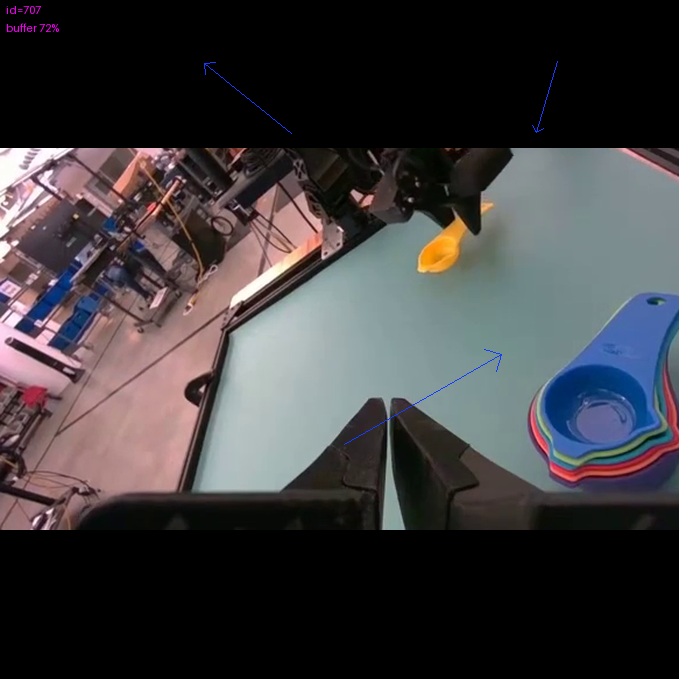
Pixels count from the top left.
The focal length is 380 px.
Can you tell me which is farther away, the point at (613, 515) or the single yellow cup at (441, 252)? The single yellow cup at (441, 252)
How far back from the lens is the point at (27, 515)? ~313.1 centimetres
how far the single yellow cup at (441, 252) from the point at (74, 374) ~599.1 centimetres
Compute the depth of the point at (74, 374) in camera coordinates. ~516.2 centimetres
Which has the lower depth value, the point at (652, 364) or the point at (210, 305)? The point at (652, 364)
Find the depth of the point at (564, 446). ~23.1 centimetres
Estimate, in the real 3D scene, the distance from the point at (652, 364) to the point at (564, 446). ~7.5 centimetres
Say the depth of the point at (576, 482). ~22.7 centimetres
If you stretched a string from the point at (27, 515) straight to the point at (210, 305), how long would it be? ~228.3 centimetres
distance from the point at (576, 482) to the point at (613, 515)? ~24.1 centimetres
